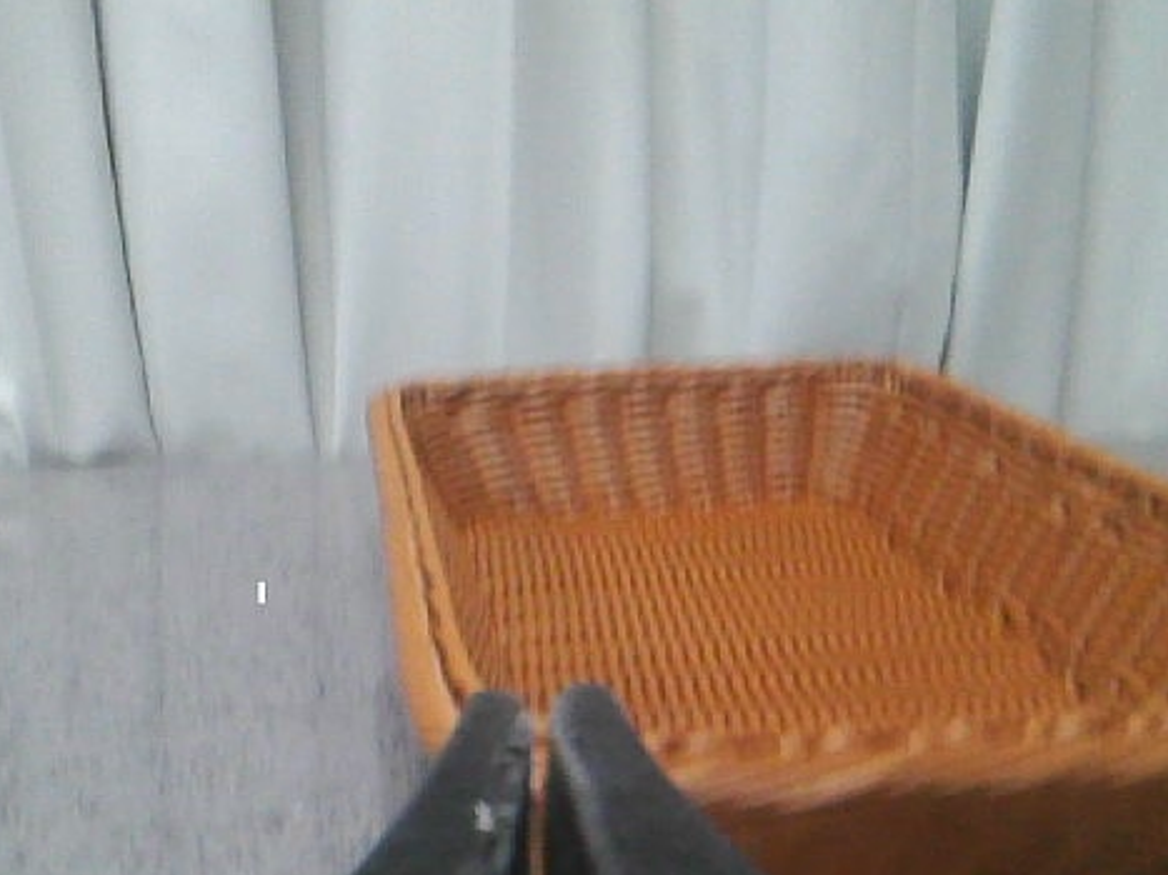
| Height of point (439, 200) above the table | 13 cm. |
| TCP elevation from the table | 11 cm. |
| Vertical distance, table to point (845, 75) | 19 cm. |
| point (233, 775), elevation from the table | 0 cm. |
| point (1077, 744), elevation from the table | 7 cm. |
